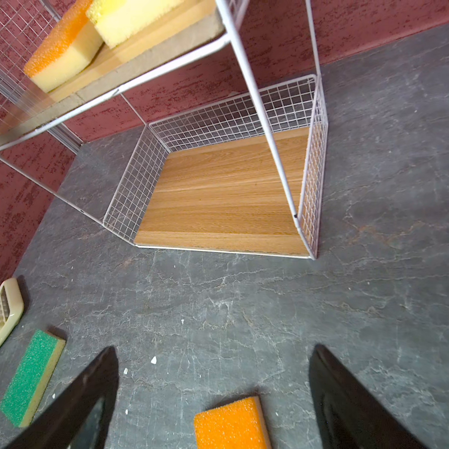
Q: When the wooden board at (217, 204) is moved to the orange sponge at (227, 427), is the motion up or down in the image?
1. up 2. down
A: 2
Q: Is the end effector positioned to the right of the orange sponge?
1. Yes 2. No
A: 2
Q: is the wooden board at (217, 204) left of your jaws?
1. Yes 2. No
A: 2
